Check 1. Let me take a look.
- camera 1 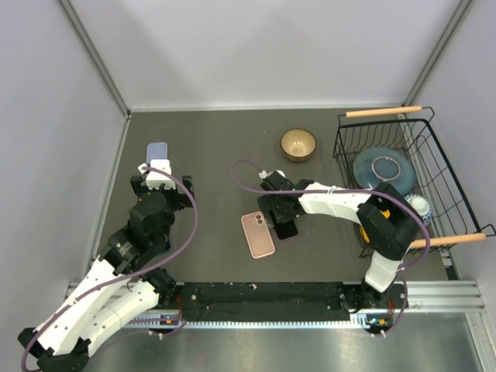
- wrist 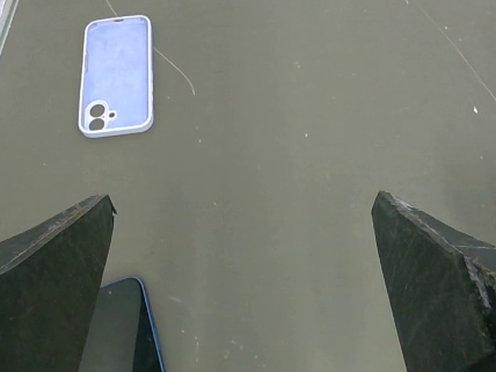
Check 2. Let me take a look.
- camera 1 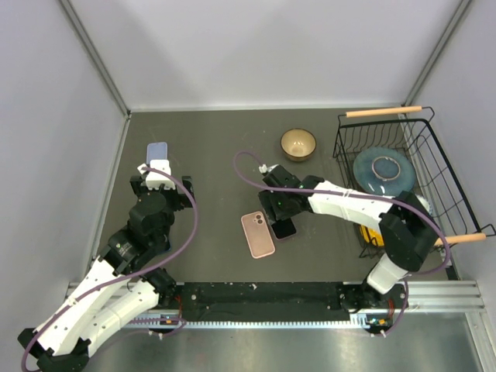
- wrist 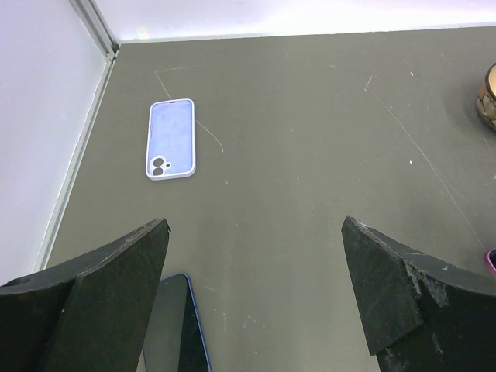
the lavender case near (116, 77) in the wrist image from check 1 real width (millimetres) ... 81
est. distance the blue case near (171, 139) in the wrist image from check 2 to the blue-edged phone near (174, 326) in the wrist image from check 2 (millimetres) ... 282
